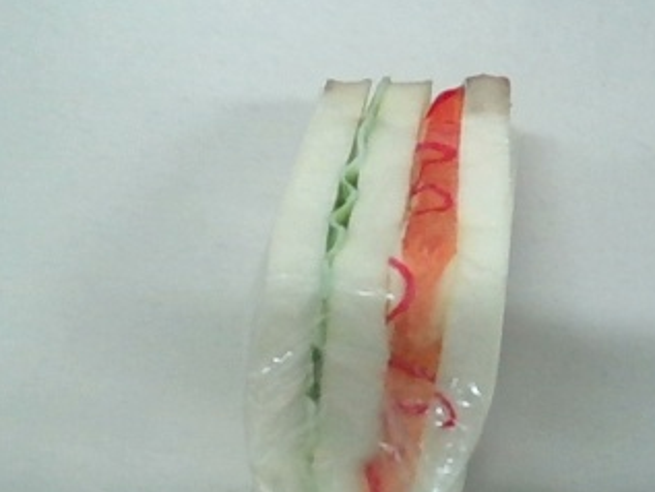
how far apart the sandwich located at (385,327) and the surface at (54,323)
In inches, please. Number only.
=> 5.7
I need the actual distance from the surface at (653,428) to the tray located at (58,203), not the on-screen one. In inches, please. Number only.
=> 7.6
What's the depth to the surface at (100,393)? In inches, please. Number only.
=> 9.9
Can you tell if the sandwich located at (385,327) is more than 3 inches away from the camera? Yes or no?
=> yes
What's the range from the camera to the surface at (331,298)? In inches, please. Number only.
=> 5.7
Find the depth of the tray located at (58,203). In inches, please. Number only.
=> 9.7
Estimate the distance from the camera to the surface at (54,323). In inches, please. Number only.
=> 9.9
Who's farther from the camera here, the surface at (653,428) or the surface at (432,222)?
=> surface at (653,428)
